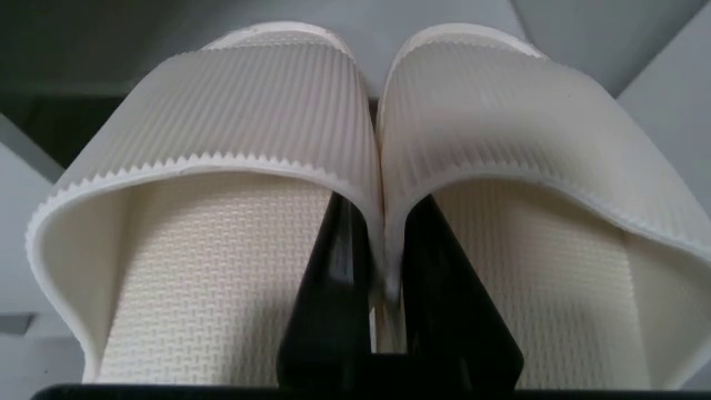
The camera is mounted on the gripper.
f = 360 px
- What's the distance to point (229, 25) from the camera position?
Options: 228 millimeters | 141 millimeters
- 228 millimeters
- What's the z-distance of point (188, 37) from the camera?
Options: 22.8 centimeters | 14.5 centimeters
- 22.8 centimeters
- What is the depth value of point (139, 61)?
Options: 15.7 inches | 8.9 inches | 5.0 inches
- 8.9 inches
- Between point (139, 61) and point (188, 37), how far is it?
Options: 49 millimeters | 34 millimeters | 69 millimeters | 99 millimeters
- 34 millimeters
